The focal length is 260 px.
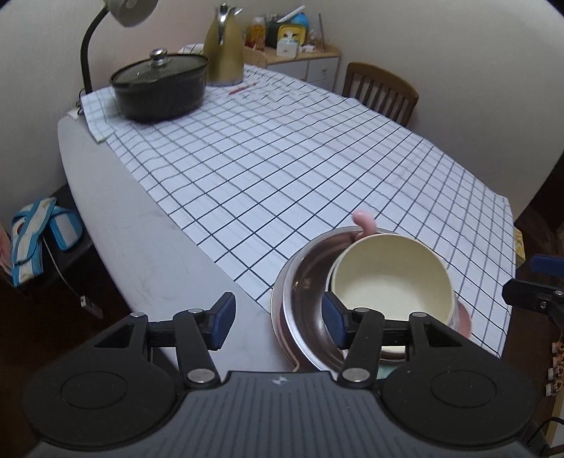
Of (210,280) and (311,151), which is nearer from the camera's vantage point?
(210,280)

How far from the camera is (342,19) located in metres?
1.027

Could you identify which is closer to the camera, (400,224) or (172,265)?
(172,265)

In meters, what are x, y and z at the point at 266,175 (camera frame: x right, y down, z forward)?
(-0.023, -0.104, 0.458)

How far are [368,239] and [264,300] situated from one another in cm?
14.7

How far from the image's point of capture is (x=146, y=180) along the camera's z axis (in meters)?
0.420

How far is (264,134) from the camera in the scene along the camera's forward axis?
21.63 inches

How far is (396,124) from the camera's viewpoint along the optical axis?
2.240 feet

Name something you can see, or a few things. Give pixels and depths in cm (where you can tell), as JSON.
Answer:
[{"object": "steel bowl", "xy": [302, 292], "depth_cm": 23.4}, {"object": "lidded black pot", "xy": [160, 88], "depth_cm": 47.7}, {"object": "cream-lined bowl", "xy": [391, 278], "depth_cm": 23.0}, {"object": "pink spoon handle", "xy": [365, 221], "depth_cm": 25.6}, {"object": "desk lamp", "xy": [130, 11]}, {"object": "wooden chair", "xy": [382, 92], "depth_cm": 116.1}]

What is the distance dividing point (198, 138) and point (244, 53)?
0.646 meters

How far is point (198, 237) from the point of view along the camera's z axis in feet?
1.170

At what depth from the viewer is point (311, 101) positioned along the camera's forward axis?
69.8 centimetres

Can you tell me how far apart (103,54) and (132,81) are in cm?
46.9

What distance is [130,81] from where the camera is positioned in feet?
1.501

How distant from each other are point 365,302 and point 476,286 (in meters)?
0.285

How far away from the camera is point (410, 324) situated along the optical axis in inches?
3.39

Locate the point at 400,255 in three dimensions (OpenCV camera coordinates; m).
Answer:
(0.113, 0.020, 0.227)

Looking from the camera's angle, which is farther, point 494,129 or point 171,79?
point 494,129
